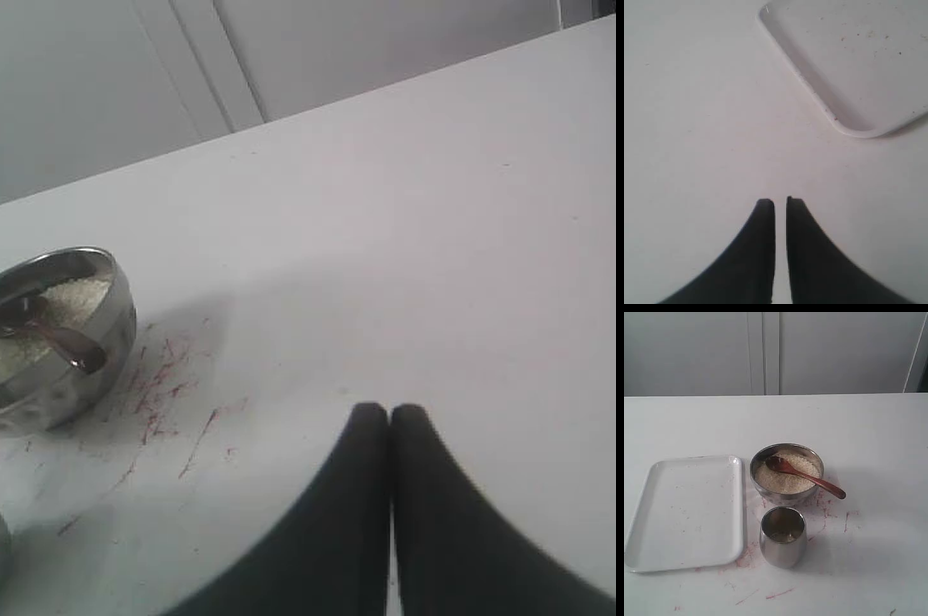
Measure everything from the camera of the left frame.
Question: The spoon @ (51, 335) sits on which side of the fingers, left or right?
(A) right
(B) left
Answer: (B)

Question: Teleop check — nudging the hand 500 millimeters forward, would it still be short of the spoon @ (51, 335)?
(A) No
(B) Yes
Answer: (A)

